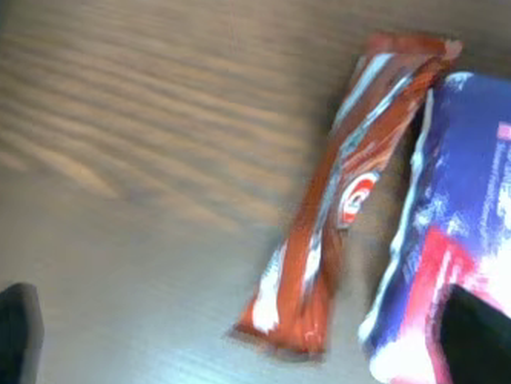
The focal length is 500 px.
Prompt: What lateral offset do the fingertips have to make up to be aligned with the brown snack bar at [404, 62]?
a: 8 cm to the right
b: 8 cm to the left
Response: a

Prompt: If the gripper moves 41 cm in the direction it points, is it still short of the brown snack bar at [404, 62], or not?
a: No
b: Yes
Response: a

